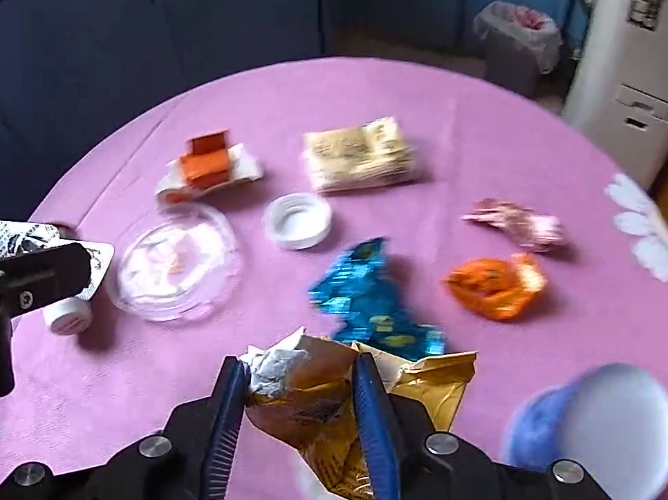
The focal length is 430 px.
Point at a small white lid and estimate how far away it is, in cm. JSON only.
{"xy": [296, 221], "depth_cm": 28.5}
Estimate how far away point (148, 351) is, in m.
0.240
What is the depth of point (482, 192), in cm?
28.5
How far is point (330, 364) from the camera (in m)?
0.121
